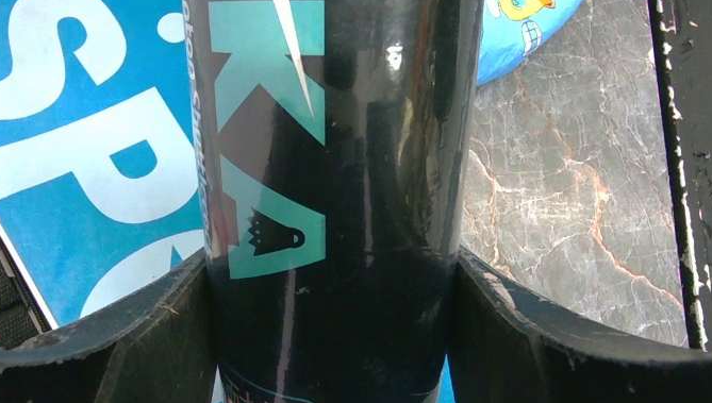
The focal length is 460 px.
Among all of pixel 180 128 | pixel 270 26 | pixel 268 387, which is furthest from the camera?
pixel 180 128

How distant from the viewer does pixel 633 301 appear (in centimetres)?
27.3

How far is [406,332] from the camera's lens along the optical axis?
10.3 cm

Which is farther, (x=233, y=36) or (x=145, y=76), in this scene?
(x=145, y=76)

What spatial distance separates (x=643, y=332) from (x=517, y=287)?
21.7 cm

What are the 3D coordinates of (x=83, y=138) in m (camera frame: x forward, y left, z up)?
(0.253, 0.154, 0.036)

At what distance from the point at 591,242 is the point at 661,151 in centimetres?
7.9

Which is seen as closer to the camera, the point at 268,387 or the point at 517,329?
the point at 517,329

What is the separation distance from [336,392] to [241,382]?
0.083 feet

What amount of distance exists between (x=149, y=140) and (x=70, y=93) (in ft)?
0.174

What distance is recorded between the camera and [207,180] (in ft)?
0.317

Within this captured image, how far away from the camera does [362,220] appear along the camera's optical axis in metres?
0.089

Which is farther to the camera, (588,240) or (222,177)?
(588,240)

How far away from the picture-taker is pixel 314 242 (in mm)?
90

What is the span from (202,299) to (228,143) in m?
0.043

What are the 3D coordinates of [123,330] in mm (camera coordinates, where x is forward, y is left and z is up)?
(78, 40, -22)

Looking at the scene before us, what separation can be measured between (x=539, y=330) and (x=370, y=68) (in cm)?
5.3

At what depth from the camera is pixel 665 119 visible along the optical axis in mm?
303

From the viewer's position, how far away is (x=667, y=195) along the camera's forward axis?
0.952ft

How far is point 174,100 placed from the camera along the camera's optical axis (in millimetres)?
274

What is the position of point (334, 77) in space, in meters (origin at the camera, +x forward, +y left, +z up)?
(0.078, 0.004, 0.021)

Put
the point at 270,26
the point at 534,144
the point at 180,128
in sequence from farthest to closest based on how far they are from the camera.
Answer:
the point at 534,144 → the point at 180,128 → the point at 270,26

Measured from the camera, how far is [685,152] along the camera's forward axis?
0.297 metres
